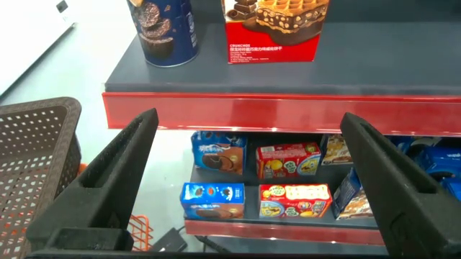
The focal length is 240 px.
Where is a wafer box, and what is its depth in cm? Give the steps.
Position in the image: (272, 26)
Edges: (226, 32), (320, 32)
Size in pixels = 320 − 226 = 94 px
True size ≈ 9.0 cm
Depth = focal length × true size / size in pixels = 240 × 9.0 / 94 = 23.0 cm
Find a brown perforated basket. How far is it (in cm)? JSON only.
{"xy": [40, 157], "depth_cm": 33.8}
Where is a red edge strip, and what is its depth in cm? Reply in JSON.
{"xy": [297, 233], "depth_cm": 50.1}
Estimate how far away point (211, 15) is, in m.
0.319
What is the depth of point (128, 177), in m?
0.095
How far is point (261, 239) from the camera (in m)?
0.521
